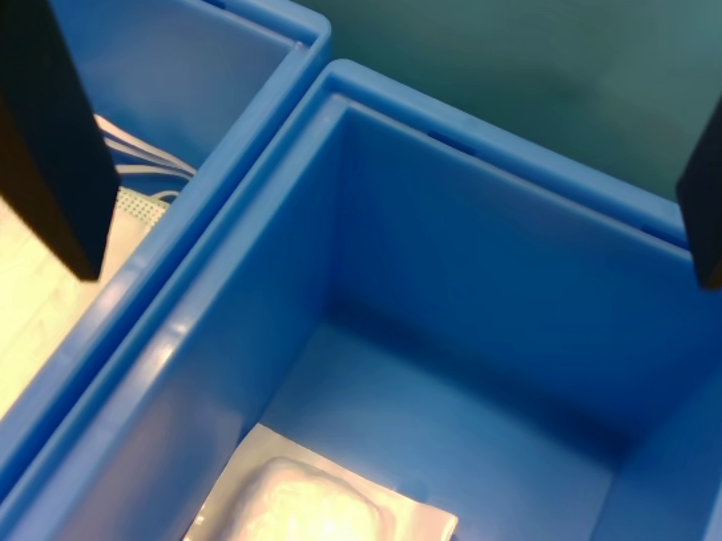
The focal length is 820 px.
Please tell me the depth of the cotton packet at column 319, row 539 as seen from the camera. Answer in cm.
Around 27 centimeters.
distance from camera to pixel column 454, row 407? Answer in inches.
The depth is 13 inches.
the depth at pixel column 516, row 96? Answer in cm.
Around 29 centimeters.
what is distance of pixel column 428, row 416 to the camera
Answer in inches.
Approximately 13 inches.
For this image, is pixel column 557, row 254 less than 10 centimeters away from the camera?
no
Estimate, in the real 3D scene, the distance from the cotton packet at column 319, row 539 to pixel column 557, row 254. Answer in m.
That's roughly 0.12 meters.
